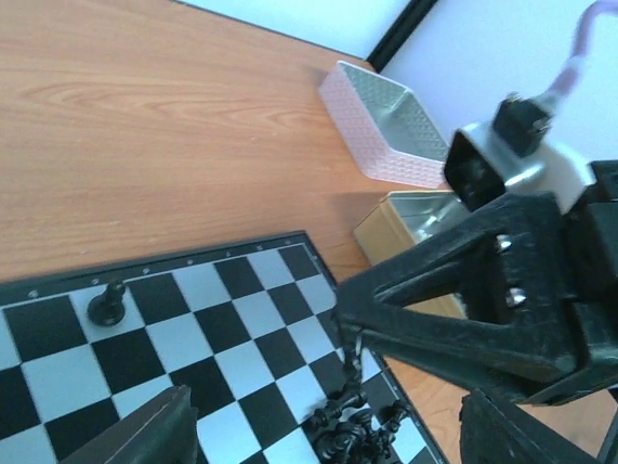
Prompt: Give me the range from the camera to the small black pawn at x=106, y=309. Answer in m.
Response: 0.233 m

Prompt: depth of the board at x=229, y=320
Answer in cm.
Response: 28.7 cm

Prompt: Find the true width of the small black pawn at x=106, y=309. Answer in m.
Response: 0.018 m

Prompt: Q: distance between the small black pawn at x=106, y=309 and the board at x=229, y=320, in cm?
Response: 7.9 cm

